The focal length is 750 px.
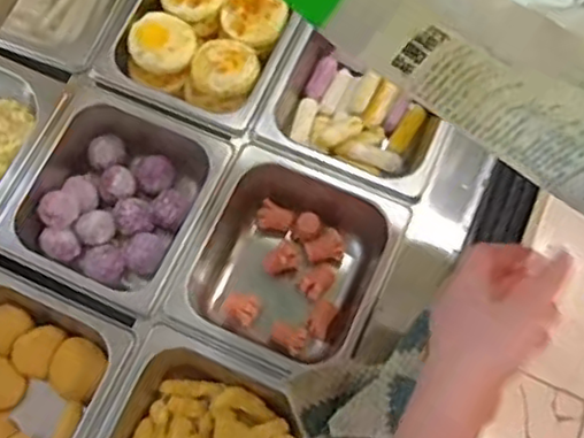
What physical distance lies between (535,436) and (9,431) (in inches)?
39.34

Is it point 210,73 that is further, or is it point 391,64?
point 210,73

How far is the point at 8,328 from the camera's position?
2.031 ft

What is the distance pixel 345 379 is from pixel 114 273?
21.9 centimetres

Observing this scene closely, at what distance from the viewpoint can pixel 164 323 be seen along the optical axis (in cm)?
59.1

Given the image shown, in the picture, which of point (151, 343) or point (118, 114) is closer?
point (151, 343)

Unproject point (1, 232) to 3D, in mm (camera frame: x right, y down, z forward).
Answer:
(-245, 12, 612)

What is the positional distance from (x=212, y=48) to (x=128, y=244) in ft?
0.641

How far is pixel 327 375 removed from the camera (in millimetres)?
582

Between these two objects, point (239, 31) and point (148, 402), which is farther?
point (239, 31)

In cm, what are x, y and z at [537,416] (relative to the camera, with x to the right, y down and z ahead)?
(42.1, 34.4, 134.4)

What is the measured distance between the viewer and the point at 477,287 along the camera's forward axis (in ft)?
1.573

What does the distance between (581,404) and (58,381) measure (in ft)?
3.382

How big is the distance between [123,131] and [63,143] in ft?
0.179

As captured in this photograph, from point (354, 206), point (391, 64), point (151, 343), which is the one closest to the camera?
point (391, 64)

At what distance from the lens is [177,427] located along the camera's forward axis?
610mm

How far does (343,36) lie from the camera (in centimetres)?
47.6

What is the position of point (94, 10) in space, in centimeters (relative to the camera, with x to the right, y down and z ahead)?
(-19.9, -20.9, 74.6)

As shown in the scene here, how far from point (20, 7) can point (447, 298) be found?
0.507m

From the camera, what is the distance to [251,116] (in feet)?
2.179

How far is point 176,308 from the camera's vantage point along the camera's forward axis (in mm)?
596

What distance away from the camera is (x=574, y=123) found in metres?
0.443

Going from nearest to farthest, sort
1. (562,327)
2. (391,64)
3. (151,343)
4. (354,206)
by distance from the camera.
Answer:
(391,64), (151,343), (354,206), (562,327)
